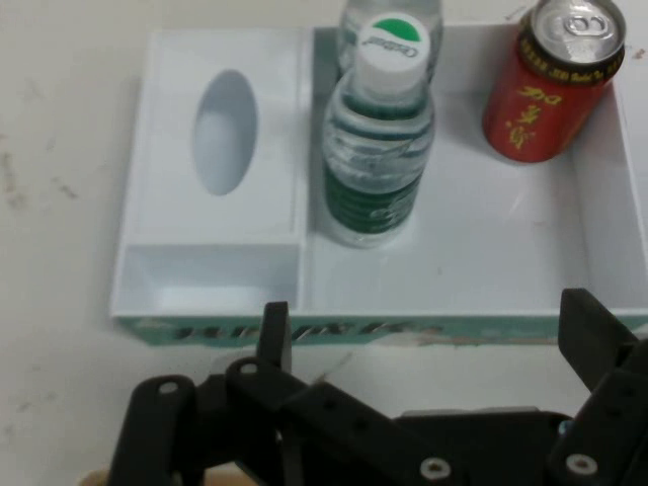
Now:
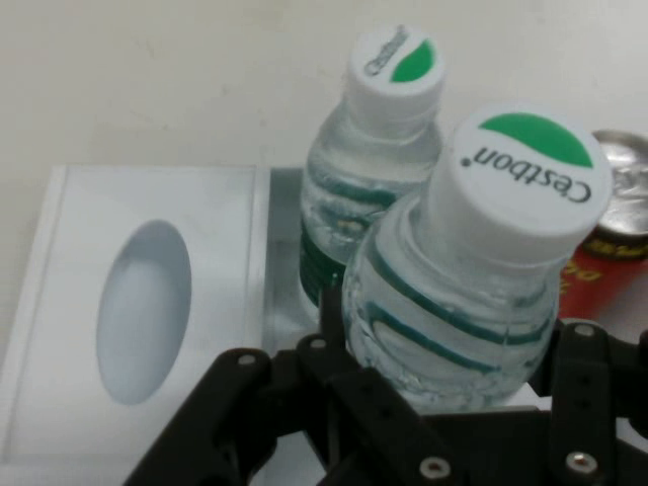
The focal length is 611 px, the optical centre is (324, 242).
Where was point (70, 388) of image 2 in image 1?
[180, 183]
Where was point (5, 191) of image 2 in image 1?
[100, 61]
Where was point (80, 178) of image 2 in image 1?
[170, 39]
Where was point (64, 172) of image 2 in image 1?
[158, 35]
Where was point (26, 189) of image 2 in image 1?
[116, 59]
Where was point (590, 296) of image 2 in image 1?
[557, 119]
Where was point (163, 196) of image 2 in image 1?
[232, 51]
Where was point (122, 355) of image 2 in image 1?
[213, 164]
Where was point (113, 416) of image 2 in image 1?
[212, 200]
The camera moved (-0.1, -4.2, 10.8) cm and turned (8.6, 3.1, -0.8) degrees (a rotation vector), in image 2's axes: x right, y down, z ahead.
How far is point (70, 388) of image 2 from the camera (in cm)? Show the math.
Match in image 1: (180, 183)
Lens distortion: small
Corrected for the turn = (180, 183) rotated by (-8.6, -3.1, 0.8) degrees = (145, 272)
Parallax in y = 272 - 388 = -116 px
Pixels from centre = 272 - 242 = 30 px
Depth = (focal length * move down - pixels from centre * move ahead) / parallax = (611 * (-4.2) - 30 * 10.8) / (-116) = (-2566.2 - 324) / (-116) = -2890.2 / (-116) = 24.9 cm
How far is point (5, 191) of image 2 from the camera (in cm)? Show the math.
Match in image 1: (100, 61)
Lens distortion: small
Corrected for the turn = (100, 61) rotated by (-8.6, -3.1, 0.8) degrees = (72, 151)
Parallax in x = 72 - 5 = 67 px
Pixels from centre = 72 - 324 = -252 px
Depth = (focal length * move right - pixels from centre * move ahead) / parallax = (611 * (-0.1) - (-252) * 10.8) / 67 = (-61.1 - (-2721.6)) / 67 = 2660.5 / 67 = 39.7 cm
